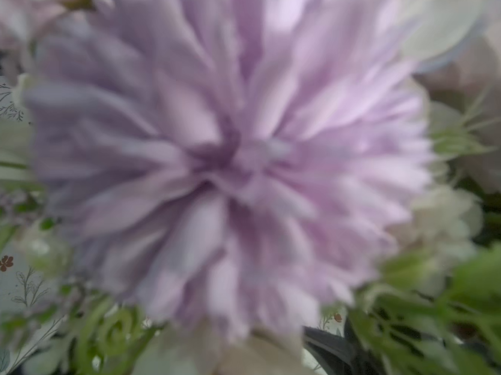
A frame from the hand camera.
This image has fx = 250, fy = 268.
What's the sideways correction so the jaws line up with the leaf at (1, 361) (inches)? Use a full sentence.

The side-to-side move that centers the gripper on the leaf at (1, 361) is 8.6 in left.

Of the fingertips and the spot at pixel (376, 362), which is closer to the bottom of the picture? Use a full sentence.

The spot at pixel (376, 362) is closer to the bottom edge than the fingertips.

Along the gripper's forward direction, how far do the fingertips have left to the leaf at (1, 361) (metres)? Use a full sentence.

The approach-axis offset between the TCP and the leaf at (1, 361) is 0.092 m.

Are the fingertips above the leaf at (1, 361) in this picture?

Yes.

